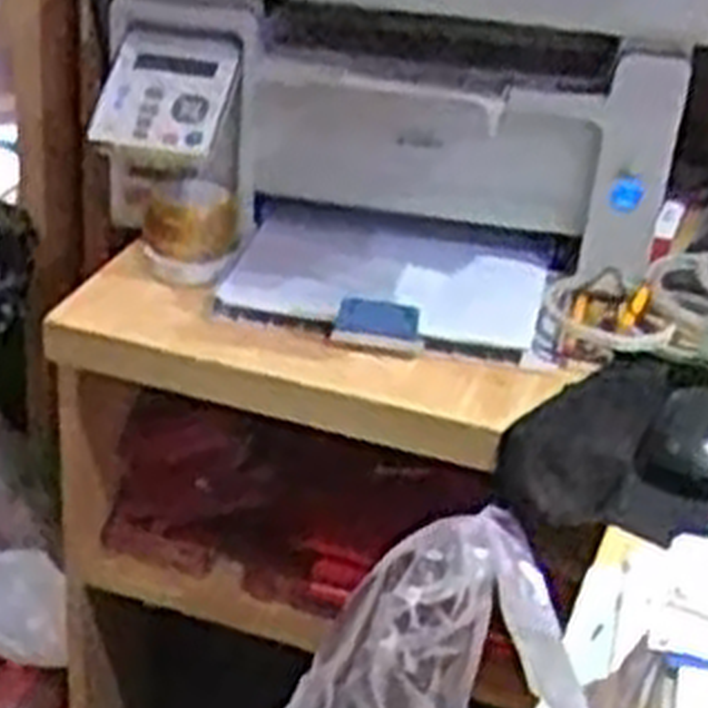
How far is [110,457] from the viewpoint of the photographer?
111.1 cm

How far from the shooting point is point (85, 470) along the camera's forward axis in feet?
3.687

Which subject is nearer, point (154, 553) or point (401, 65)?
point (401, 65)

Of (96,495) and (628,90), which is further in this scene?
(96,495)

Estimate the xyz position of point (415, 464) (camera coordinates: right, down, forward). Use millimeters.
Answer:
(40, 72, 981)

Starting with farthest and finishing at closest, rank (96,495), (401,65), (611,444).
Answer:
(96,495) > (401,65) > (611,444)

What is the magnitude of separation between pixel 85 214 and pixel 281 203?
18.1cm

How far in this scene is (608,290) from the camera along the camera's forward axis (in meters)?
1.050

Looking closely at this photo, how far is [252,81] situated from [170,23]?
2.72 inches

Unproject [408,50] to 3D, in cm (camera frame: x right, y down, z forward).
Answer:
(3.5, -20.5, 106.0)

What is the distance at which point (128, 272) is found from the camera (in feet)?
3.562

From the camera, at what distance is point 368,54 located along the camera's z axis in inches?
40.07

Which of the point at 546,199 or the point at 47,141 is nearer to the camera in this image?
the point at 546,199

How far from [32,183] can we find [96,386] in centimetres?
24.6

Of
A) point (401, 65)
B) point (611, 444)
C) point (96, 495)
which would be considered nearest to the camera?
point (611, 444)

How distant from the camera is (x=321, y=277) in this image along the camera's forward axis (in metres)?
1.084

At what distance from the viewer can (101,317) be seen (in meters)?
1.046

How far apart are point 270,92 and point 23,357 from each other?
34.0 cm

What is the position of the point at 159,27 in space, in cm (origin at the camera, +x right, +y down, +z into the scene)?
(-13.7, -22.6, 106.8)

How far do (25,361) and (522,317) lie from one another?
0.456 m

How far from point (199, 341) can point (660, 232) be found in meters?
0.341

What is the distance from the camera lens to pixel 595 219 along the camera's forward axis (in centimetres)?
105.7

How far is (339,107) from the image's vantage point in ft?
3.364
